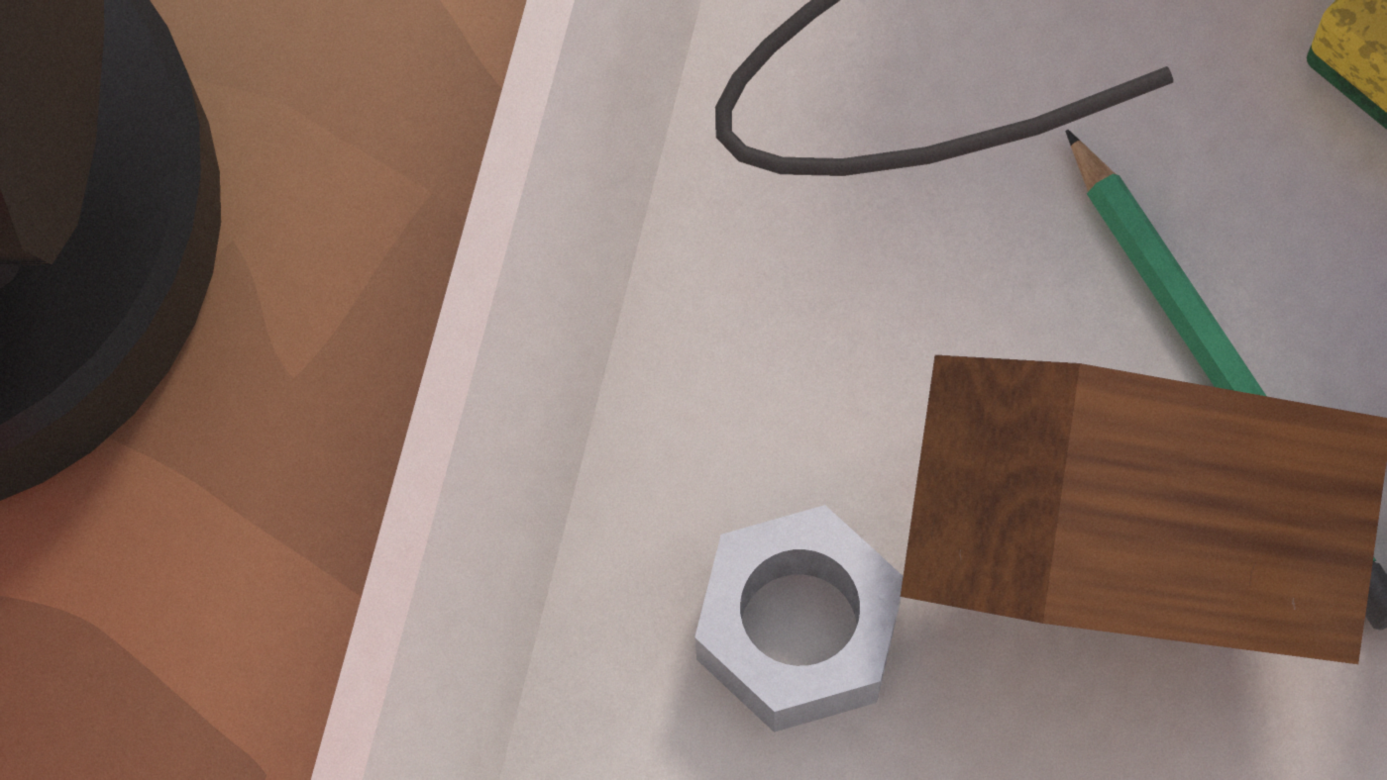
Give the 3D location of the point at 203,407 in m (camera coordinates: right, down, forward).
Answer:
(-0.105, 0.004, 0.693)

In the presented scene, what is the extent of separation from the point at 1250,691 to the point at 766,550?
4.14 inches

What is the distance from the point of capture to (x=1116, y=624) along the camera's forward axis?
59.8 centimetres

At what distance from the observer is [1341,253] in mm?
695

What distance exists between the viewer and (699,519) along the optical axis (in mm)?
680

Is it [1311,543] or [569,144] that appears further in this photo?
[1311,543]

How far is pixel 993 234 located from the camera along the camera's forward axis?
69.8 centimetres

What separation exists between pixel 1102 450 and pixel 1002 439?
0.023 m

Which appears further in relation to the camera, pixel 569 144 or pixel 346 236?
pixel 346 236

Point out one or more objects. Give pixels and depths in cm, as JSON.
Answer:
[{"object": "nut", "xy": [795, 554], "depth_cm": 66.0}]

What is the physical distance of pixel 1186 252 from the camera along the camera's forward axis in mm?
696

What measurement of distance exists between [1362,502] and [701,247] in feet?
0.515

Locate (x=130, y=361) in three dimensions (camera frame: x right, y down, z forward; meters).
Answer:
(-0.117, -0.006, 0.668)

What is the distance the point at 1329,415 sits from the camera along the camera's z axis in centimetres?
62.0

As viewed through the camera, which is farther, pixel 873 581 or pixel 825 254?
pixel 825 254

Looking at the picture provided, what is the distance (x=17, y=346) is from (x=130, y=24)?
7.5cm

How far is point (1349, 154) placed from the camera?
702 millimetres

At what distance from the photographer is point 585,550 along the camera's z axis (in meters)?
0.678
